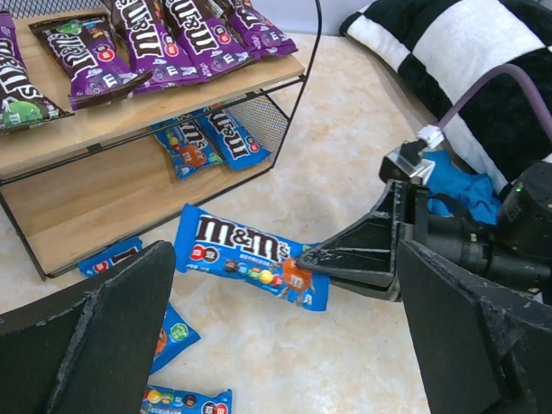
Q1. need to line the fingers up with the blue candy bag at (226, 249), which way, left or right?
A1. left

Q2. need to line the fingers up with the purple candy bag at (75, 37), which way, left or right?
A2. left

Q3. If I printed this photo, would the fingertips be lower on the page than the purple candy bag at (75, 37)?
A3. yes

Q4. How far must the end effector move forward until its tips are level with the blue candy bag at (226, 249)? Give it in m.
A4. ~0.086 m

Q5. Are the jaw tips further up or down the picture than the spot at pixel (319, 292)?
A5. up

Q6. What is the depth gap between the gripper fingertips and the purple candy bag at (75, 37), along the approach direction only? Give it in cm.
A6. ~21.8 cm

